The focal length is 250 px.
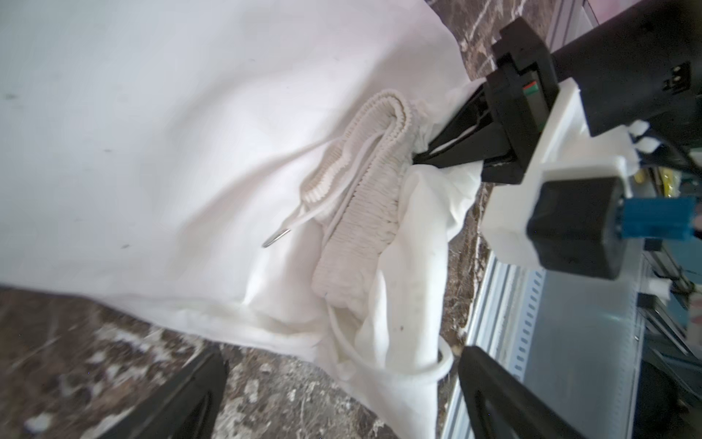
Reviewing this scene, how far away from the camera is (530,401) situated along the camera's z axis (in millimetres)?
67

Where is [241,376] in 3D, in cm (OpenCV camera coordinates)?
(-7.0, 10.0, 16.7)

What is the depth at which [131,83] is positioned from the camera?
0.135 meters

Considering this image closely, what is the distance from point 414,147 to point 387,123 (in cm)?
2.9

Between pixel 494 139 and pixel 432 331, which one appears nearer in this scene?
pixel 432 331

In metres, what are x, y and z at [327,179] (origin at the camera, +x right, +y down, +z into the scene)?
(-0.013, -0.028, 0.186)

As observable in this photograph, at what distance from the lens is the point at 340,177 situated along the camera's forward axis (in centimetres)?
18.9

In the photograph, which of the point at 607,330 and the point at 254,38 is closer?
the point at 254,38

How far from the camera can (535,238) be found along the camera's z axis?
0.348ft

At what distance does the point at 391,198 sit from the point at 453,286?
14.6 cm

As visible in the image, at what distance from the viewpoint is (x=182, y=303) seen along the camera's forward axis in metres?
0.150

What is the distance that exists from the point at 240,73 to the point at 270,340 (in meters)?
0.166

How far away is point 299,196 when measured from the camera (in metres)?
0.181

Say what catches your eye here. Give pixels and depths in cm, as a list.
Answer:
- gathered waistband [364,213]: 18.2 cm
- thin drawstring [300,220]: 17.8 cm

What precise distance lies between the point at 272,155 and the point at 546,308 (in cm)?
42.7

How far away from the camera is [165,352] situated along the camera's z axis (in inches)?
5.79

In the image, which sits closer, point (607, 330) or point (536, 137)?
point (536, 137)

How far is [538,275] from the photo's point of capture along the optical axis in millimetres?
350
